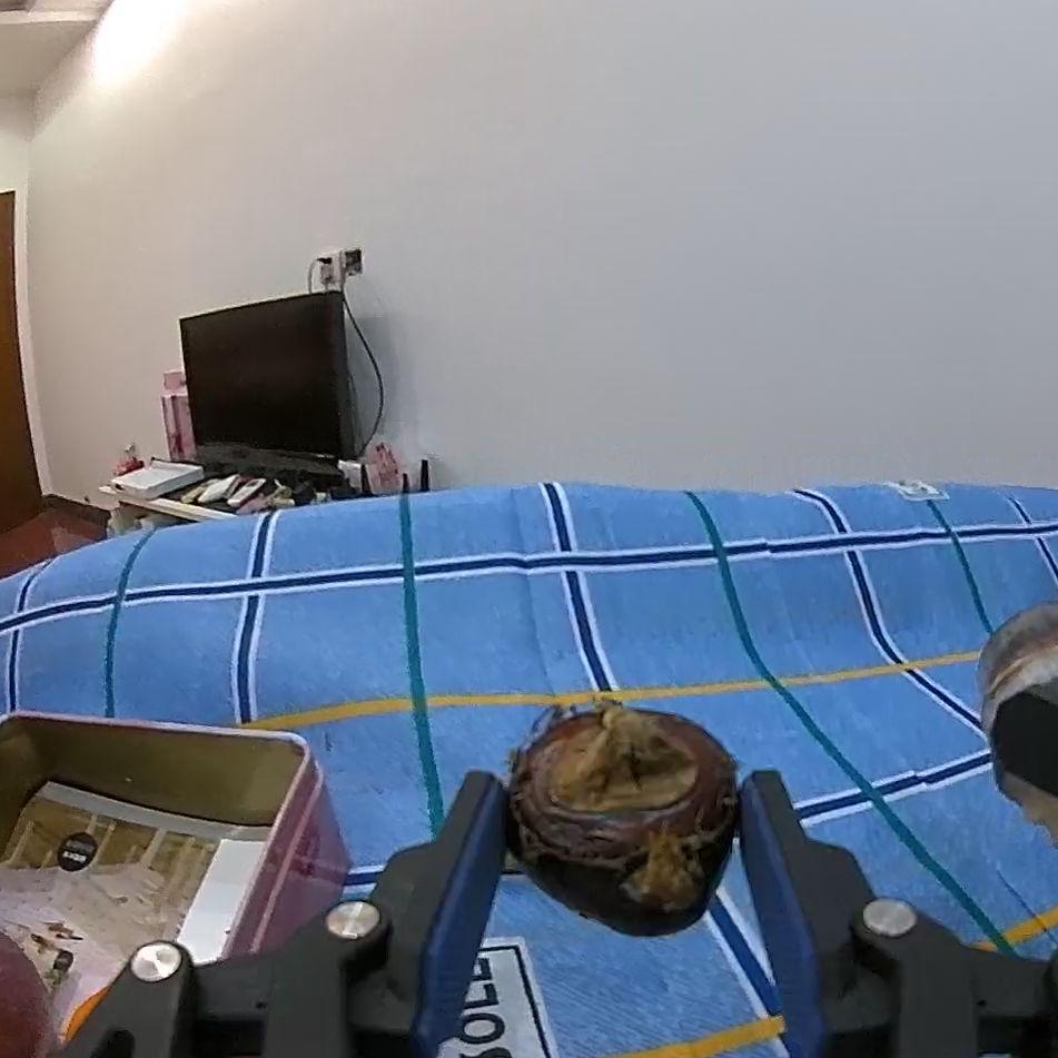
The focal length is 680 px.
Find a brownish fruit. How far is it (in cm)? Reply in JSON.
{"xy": [619, 798], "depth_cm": 11.1}
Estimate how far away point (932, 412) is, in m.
1.12
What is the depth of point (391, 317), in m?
1.52
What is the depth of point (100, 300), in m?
2.06
